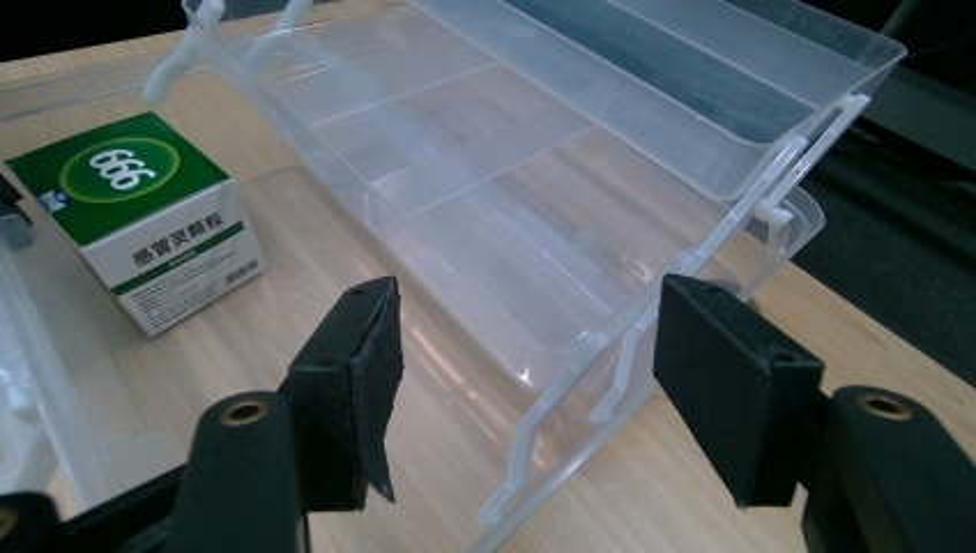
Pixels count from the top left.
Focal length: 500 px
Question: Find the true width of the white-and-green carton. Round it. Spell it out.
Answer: three inches

